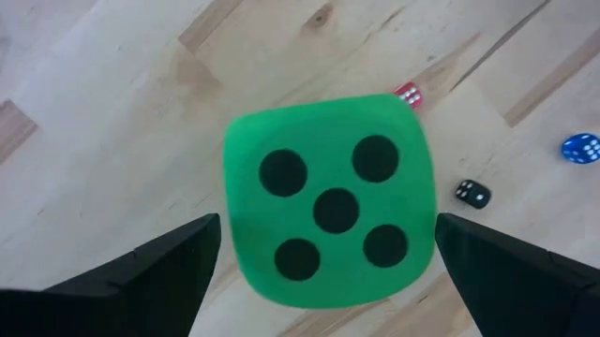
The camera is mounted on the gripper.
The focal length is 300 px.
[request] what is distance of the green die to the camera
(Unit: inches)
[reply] 4.3 inches
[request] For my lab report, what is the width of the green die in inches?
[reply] 2.9 inches
